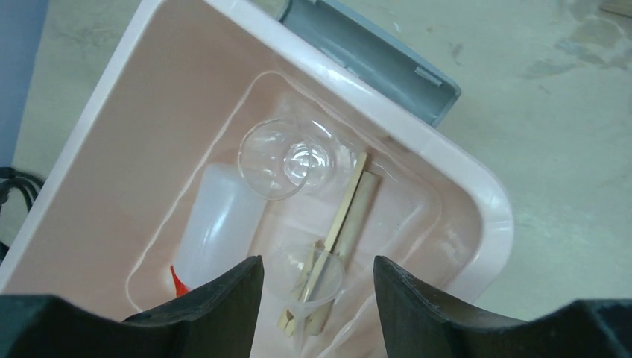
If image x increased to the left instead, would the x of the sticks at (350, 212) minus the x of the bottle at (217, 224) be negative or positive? Negative
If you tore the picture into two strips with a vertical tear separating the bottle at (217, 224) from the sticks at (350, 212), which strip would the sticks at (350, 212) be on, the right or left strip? Right
